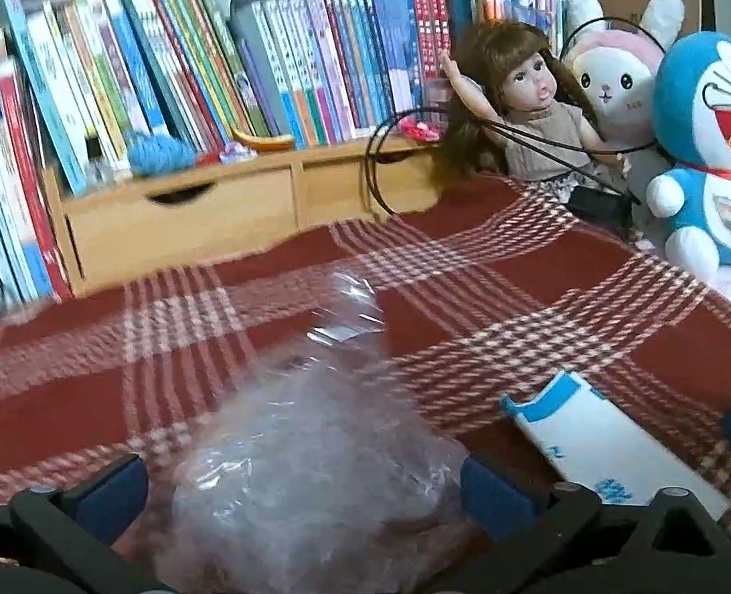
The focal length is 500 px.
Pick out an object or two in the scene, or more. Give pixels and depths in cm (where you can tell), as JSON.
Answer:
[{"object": "crumpled clear plastic bag", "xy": [310, 452]}, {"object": "paper bag", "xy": [605, 452], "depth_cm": 20.7}, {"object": "rabbit plush", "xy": [618, 84], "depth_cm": 49.6}]

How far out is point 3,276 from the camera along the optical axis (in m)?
0.41

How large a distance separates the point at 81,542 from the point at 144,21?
54.4cm

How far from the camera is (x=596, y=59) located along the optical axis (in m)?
0.51

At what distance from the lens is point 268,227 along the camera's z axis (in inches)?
20.25

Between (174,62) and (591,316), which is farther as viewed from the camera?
(174,62)

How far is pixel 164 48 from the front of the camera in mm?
467

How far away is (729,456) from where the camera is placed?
0.648ft

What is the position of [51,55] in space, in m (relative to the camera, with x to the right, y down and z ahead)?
(-0.310, -0.258, 0.395)

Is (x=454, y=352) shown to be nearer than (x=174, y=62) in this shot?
Yes

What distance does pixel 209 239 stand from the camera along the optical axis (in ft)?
1.60

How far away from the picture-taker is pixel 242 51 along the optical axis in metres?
0.50

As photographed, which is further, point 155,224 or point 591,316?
point 155,224

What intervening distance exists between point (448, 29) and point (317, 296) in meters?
0.42

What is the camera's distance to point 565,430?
22.2 cm

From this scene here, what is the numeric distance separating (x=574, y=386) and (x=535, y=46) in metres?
0.40

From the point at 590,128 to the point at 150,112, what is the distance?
1.610ft

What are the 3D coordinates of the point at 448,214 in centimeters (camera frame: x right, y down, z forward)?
(8.8, -8.8, 52.3)
